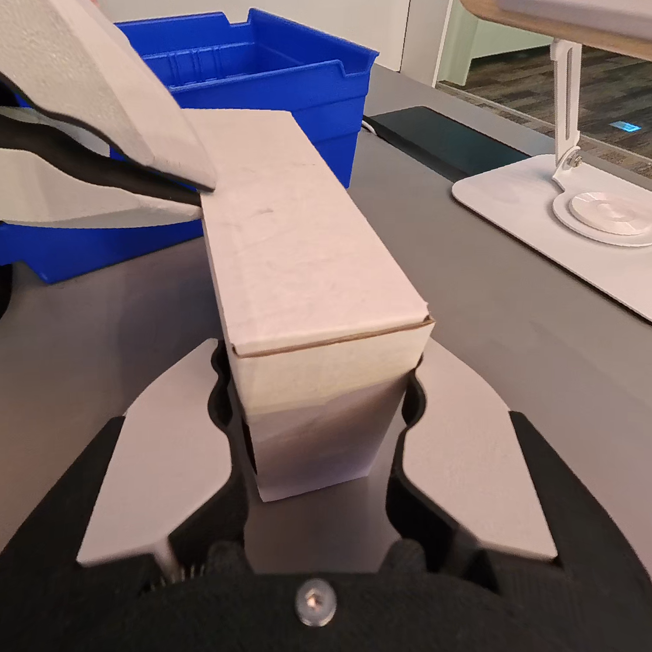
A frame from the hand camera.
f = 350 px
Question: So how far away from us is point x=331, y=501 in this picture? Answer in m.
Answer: 0.155 m.

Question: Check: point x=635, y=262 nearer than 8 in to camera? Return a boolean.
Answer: False

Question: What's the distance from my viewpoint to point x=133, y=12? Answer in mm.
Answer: 2159 mm.

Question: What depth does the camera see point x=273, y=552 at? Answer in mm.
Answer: 140 mm.

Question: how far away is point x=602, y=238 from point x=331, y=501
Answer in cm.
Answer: 29.1 cm.

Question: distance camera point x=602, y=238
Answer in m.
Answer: 0.287 m.

